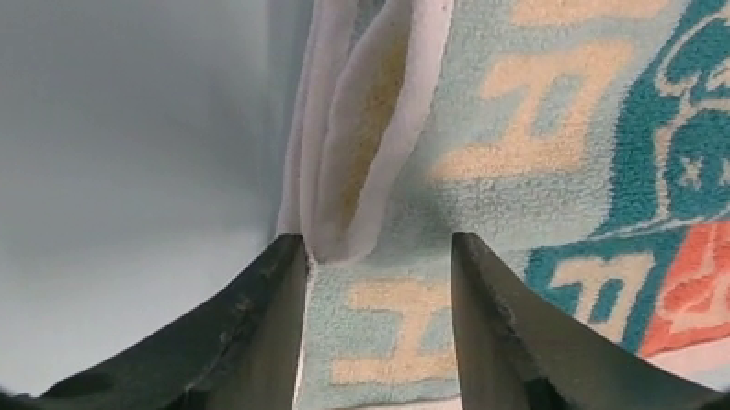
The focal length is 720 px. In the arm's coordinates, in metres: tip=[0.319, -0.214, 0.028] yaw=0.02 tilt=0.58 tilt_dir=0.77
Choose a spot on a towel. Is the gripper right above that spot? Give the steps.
Towel: pixel (657, 61)
Where the gripper would land: (374, 249)
Gap right in the image ~ 0.066 m
Gap up in the image ~ 0.032 m
Image right, in the arm's axes = (cos(yaw), sin(yaw)) = (cos(0.02), sin(0.02)) = (1.000, 0.020)
Image up, in the arm's axes = (-sin(yaw), cos(yaw)) = (-0.020, 1.000)
Move = gap right * image right + gap up * image up = 0.066 * (1.000, 0.020) + 0.032 * (-0.020, 1.000) = (0.065, 0.033) m
Goal = tip + move = (0.319, -0.214) + (0.065, 0.033) = (0.384, -0.181) m
Distance to move = sqrt(0.065**2 + 0.033**2) = 0.073 m
Lined up (within 0.02 m)? 0.073 >= 0.02, so no
